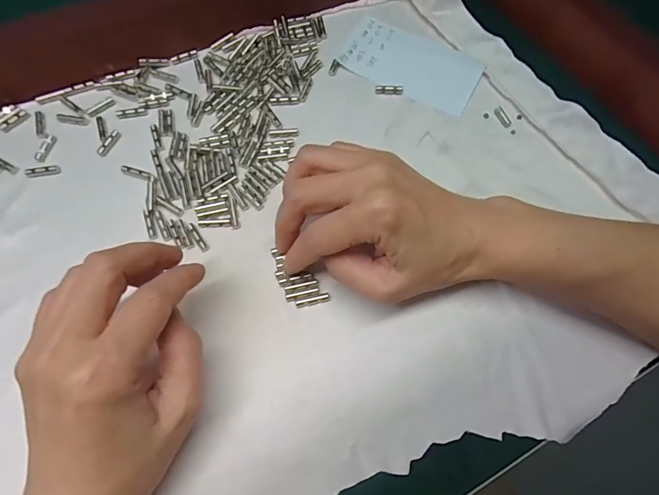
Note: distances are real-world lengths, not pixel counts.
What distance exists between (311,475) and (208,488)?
0.051 m

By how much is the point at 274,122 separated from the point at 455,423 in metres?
0.221

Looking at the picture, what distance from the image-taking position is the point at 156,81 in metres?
0.284

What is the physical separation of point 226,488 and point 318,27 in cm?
31.6

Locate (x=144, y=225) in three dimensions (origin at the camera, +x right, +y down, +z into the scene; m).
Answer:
(-0.115, -0.014, 0.245)

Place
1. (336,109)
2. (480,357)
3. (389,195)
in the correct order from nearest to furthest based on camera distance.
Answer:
1. (389,195)
2. (480,357)
3. (336,109)

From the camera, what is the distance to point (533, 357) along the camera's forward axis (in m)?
0.224

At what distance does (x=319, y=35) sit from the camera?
0.304 m

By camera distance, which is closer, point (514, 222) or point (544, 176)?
point (514, 222)

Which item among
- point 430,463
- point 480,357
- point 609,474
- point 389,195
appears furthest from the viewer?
point 609,474

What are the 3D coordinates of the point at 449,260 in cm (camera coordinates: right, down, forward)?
(6.1, 0.7, 19.7)

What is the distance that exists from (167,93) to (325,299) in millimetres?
189

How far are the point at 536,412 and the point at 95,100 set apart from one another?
0.347 meters

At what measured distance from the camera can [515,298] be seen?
0.763 feet

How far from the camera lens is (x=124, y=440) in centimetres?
15.2

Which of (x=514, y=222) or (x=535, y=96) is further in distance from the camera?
(x=535, y=96)

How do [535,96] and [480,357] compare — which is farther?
[535,96]

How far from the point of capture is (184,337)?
183mm

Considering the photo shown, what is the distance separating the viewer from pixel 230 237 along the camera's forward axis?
0.246m

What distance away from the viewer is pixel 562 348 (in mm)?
226

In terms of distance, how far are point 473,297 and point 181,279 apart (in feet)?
0.540

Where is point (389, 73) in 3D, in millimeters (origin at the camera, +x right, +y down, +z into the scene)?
(45, -132, 296)

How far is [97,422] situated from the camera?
14.5 cm
